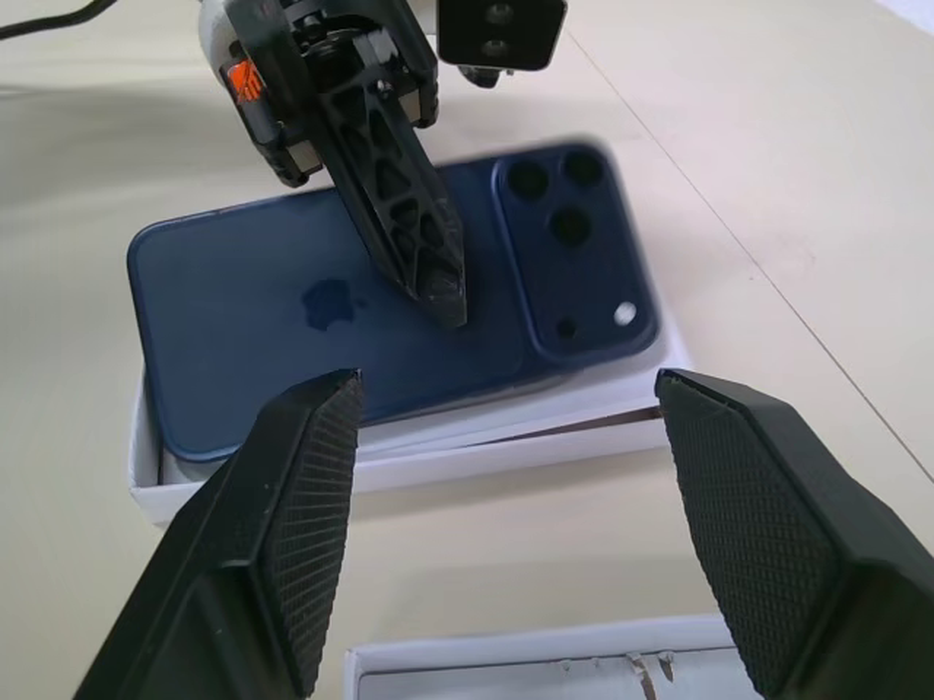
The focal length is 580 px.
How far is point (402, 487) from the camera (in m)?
0.183
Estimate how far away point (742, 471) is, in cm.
7.3
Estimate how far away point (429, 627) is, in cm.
15.9
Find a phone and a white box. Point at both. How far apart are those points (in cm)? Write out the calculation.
Phone: at (222, 334), depth ≈ 16.8 cm
White box: at (669, 656), depth ≈ 15.4 cm
Difference across the image ≈ 15.4 cm
Depth difference = 16.8 - 15.4 = 1.4 cm
Distance = sqrt(difference across the image^2 + depth difference^2) = sqrt(15.4^2 + 1.4^2) = 15.5 cm
